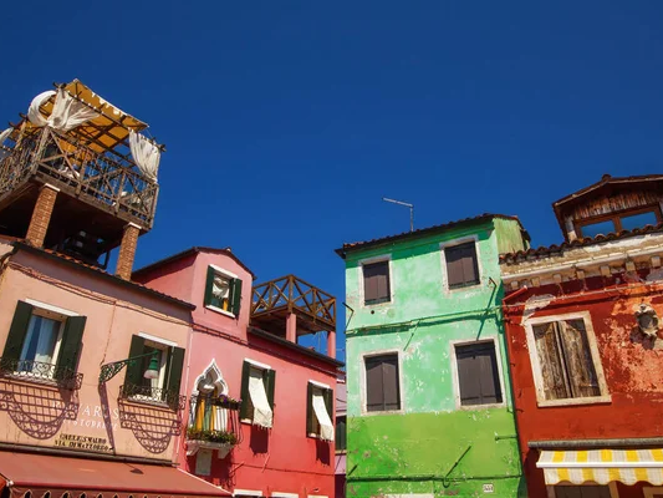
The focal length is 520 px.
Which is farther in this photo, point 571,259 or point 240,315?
point 240,315

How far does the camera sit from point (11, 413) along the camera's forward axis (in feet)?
35.9

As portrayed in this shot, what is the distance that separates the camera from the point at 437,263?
1430 cm

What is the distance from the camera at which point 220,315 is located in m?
16.9

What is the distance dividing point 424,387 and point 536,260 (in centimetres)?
415

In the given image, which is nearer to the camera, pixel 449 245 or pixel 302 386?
pixel 449 245

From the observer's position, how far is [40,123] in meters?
15.1

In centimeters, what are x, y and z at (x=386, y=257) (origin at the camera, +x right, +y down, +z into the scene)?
(158, 24, 1514)

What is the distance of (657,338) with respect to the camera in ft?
36.3

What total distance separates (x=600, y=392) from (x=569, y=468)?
200 cm

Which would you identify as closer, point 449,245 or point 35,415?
point 35,415

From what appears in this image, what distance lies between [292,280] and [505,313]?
892 centimetres

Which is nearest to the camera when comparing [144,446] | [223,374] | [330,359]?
[144,446]

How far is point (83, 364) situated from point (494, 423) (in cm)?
982

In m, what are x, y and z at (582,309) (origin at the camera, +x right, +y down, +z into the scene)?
(5.68, 1.37, 11.97)

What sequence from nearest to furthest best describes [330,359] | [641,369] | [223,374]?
[641,369]
[223,374]
[330,359]

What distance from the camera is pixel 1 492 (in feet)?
32.0

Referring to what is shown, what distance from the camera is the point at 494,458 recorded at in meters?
11.7

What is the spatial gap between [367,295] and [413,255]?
5.68 feet

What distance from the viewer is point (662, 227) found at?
11597 millimetres

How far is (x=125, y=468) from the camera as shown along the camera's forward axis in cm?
1209

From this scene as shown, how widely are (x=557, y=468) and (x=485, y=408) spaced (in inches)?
88.9

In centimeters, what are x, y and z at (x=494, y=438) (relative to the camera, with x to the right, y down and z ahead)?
(365, 426, 1183)
